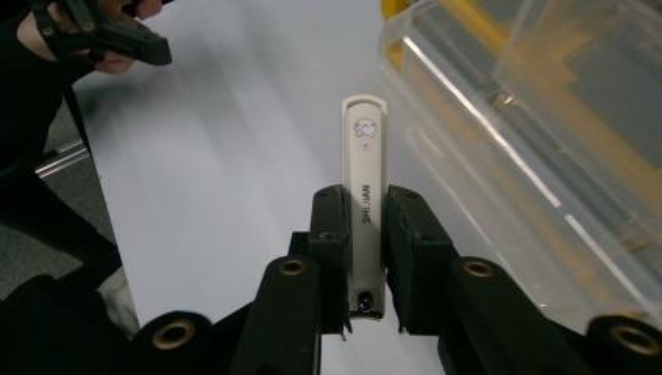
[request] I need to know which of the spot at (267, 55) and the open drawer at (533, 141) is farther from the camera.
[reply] It would be the spot at (267, 55).
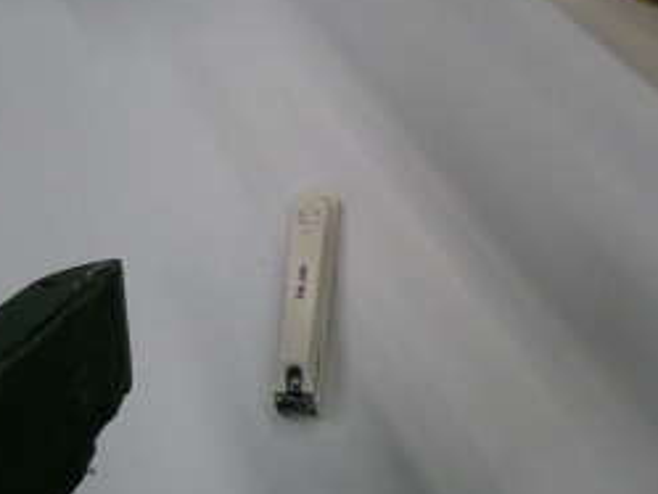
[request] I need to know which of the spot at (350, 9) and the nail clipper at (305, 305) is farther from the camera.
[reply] It would be the spot at (350, 9).
